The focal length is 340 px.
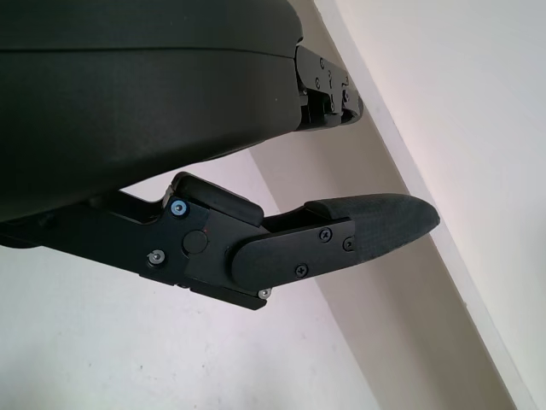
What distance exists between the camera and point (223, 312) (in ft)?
1.215

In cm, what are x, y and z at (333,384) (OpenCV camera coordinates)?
(10.0, 29.7, 54.1)

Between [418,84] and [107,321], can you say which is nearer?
[107,321]

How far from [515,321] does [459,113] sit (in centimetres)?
35.5

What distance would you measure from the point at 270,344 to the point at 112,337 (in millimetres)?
239

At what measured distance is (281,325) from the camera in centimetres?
47.4

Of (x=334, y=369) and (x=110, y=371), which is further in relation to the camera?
(x=334, y=369)

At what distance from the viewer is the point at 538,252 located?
522 mm

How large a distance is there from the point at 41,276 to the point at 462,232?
0.554 m

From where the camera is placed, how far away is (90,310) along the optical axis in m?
0.233

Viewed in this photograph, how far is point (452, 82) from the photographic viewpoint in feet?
1.603

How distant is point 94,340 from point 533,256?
61.2cm

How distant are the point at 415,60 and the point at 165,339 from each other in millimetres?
490

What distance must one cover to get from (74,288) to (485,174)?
1.803ft

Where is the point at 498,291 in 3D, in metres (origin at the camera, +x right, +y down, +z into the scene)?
(0.370, 0.147, 0.543)

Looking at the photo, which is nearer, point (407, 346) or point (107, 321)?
point (107, 321)

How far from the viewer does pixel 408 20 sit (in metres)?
0.484

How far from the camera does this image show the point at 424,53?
1.598ft

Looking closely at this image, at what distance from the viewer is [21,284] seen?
0.659ft

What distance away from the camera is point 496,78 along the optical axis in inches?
18.89

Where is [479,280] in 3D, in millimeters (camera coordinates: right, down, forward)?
(340, 129, 545)
